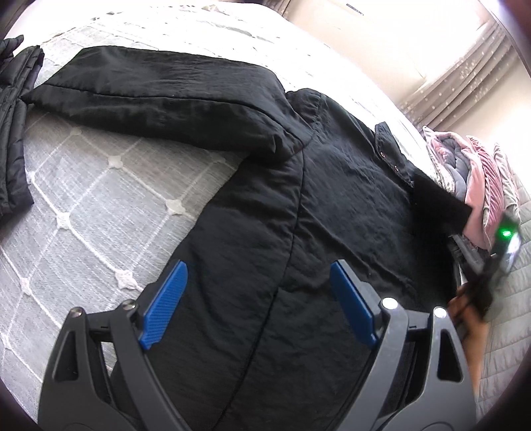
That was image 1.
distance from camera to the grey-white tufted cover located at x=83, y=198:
12.8 centimeters.
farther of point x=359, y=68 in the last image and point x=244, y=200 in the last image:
Point x=359, y=68 in the last image.
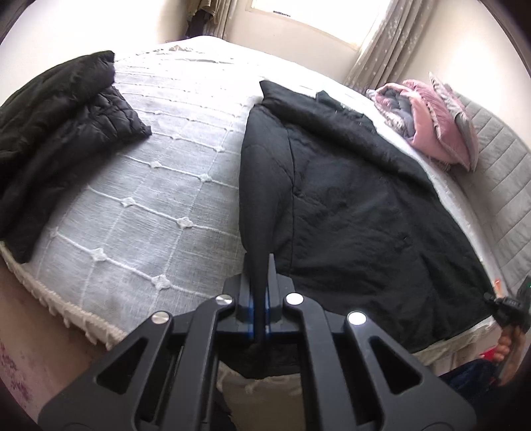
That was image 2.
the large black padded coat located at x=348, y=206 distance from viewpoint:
29.0 centimeters.
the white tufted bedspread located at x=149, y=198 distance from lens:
21.2 centimeters.
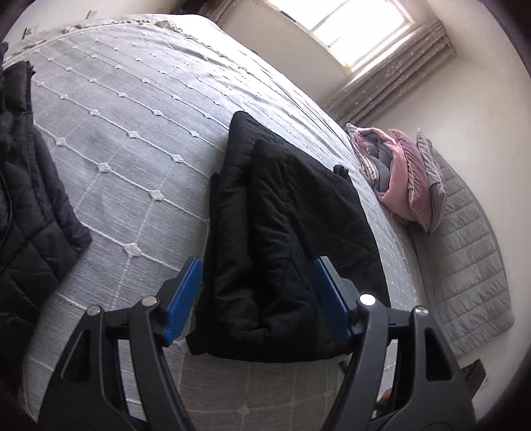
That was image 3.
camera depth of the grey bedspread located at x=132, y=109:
23.6 centimeters.
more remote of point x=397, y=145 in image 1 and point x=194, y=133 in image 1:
Point x=397, y=145 in image 1.
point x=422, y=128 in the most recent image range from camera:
150.9 centimeters.
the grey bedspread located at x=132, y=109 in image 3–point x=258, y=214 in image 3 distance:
24.3 centimeters.
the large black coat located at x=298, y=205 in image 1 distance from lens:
19.0 centimeters.
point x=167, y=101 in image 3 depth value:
29.4 centimeters.
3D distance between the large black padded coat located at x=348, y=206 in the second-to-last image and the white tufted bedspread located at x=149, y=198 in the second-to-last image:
27.4 centimeters.
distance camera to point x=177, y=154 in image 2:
27.1 centimeters.
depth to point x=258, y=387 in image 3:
16.0 centimeters.
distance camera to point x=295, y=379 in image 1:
12.3 centimeters.
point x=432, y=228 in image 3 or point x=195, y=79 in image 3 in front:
Point x=195, y=79 in image 3.
